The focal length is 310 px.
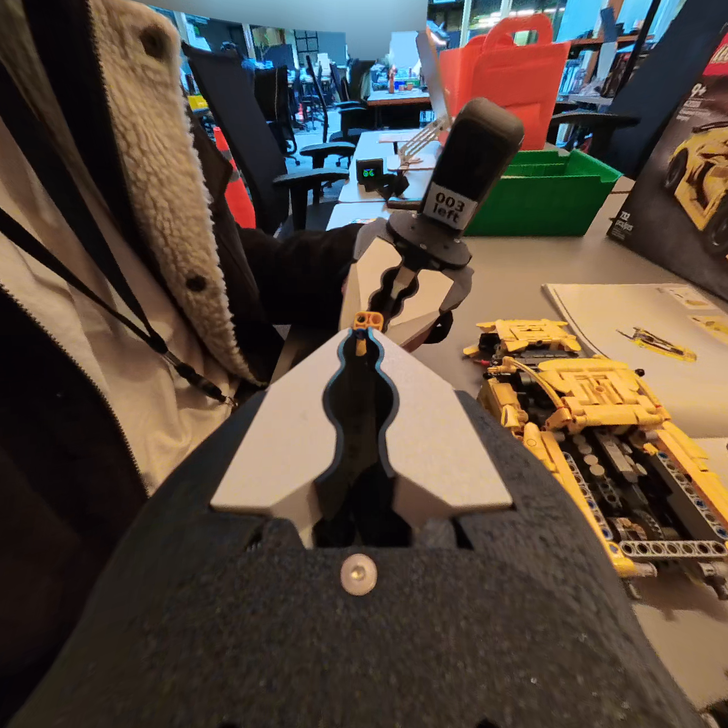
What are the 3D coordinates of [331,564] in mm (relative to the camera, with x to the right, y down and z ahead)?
(-5, 33, 51)

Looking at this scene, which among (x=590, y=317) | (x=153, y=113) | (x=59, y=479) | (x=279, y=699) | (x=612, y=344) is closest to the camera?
(x=279, y=699)

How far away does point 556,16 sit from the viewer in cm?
448.6

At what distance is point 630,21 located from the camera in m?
3.755

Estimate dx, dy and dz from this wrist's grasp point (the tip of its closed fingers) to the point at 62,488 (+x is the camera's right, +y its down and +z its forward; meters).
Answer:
(-0.168, 0.085, 0.018)

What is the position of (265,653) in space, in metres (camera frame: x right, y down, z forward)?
(-0.013, 0.039, 0.042)

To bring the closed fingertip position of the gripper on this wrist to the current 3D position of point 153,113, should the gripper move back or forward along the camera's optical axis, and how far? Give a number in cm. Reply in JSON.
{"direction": "forward", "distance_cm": 4.2}

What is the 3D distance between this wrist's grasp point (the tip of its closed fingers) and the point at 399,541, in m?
0.147

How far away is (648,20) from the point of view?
1.865m

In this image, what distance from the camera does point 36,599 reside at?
0.151 metres

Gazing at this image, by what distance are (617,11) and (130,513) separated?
610.2 cm

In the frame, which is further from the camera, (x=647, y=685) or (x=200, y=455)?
(x=200, y=455)

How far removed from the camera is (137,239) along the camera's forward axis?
0.223m

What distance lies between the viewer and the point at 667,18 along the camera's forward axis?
344.9 cm

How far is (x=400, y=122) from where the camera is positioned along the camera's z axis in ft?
8.788

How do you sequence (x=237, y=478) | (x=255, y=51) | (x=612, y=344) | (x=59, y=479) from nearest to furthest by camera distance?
(x=237, y=478) < (x=59, y=479) < (x=612, y=344) < (x=255, y=51)

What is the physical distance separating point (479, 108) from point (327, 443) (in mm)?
221

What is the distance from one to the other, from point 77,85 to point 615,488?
0.407 m

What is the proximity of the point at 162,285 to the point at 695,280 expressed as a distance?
0.659 metres

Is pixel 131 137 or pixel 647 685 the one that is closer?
pixel 647 685

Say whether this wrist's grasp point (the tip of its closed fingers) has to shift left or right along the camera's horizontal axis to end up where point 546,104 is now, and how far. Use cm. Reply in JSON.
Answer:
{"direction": "right", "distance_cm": 52.7}

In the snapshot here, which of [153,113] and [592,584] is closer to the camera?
[592,584]

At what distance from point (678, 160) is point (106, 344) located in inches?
28.71

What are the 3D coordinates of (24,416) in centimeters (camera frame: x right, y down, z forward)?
(-17.6, 2.7, 15.8)

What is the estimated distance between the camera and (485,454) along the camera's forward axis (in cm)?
7.5

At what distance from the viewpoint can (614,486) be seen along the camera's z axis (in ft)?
0.680

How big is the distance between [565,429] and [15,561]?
1.082ft
